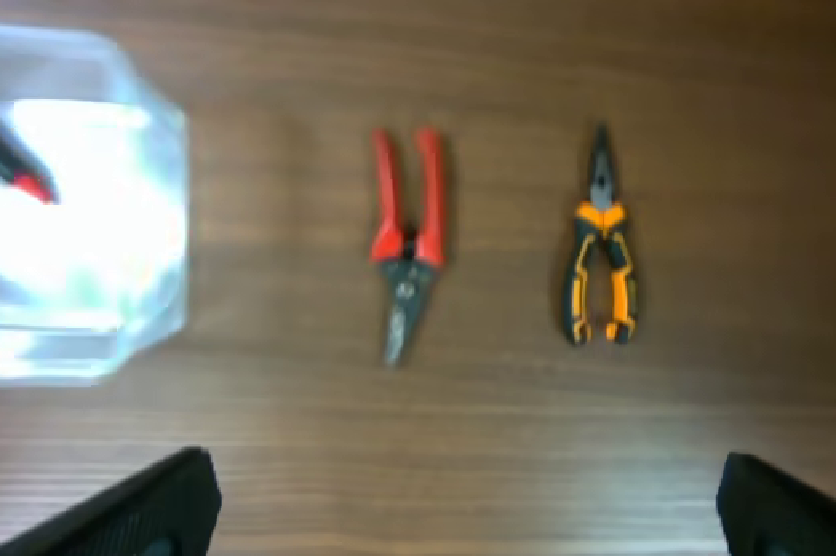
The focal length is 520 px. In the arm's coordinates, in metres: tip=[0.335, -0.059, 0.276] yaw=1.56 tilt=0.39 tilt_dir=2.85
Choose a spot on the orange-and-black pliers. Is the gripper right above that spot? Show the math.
Orange-and-black pliers: at (600, 216)
Where the gripper would land: (427, 310)
Error right in the picture ≈ 0.125 m
Error up in the picture ≈ 0.070 m
Picture right, in the arm's axes = (cos(yaw), sin(yaw)) = (cos(1.56), sin(1.56)) = (0.011, 1.000)
Picture up, in the arm's axes = (-sin(yaw), cos(yaw)) = (-1.000, 0.011)
Move = error right × picture right + error up × picture up = 0.125 × (0.011, 1.000) + 0.070 × (-1.000, 0.011) = (-0.069, 0.126) m
Target = tip + move = (0.335, -0.059) + (-0.069, 0.126) = (0.266, 0.067) m
Length of the move = √((-0.069)² + 0.126²) = 0.144 m
Lined up (within 0.02 m)? 0.144 ≥ 0.02, so no
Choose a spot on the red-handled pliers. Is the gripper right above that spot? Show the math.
Red-handled pliers: at (405, 253)
Where the gripper would land: (427, 310)
Error right in the picture ≈ -0.015 m
Error up in the picture ≈ 0.043 m
Picture right, in the arm's axes = (cos(yaw), sin(yaw)) = (cos(1.56), sin(1.56)) = (0.011, 1.000)
Picture up, in the arm's axes = (-sin(yaw), cos(yaw)) = (-1.000, 0.011)
Move = error right × picture right + error up × picture up = -0.015 × (0.011, 1.000) + 0.043 × (-1.000, 0.011) = (-0.043, -0.015) m
Target = tip + move = (0.335, -0.059) + (-0.043, -0.015) = (0.292, -0.074) m
Length of the move = √((-0.043)² + (-0.015)²) = 0.046 m
Lined up (within 0.02 m)? 0.046 ≥ 0.02, so no
